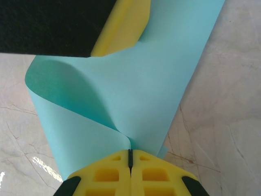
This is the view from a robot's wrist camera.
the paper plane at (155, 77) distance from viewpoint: 8.6 centimeters
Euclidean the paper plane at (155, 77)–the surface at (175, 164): 4.9 centimeters
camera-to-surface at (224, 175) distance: 8.0 centimeters
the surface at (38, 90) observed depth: 11.0 centimeters
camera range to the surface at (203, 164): 8.3 centimeters
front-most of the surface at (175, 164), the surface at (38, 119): the surface at (175, 164)
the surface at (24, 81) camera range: 11.9 centimeters
